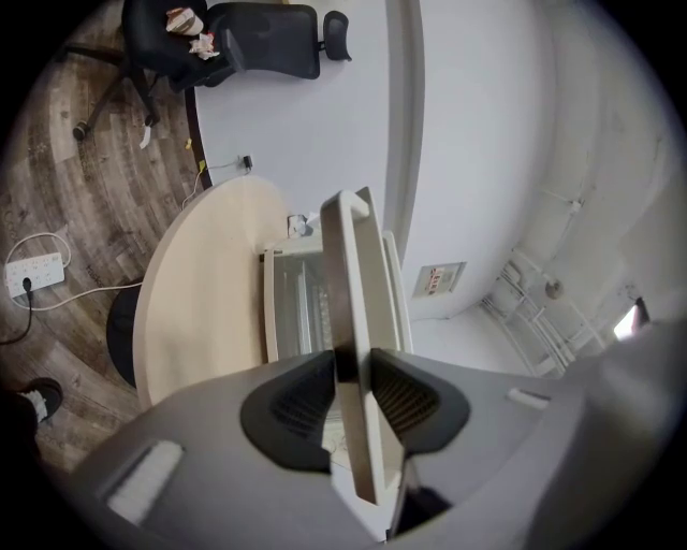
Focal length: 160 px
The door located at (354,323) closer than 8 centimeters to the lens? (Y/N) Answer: N
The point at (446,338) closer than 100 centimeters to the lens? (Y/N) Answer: N
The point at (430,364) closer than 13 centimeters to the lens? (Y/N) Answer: Y
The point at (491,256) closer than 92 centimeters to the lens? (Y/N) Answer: N
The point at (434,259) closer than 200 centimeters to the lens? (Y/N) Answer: Y
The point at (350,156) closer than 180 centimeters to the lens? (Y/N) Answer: Y
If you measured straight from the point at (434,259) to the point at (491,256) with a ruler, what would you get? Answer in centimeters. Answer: 81.3 centimeters
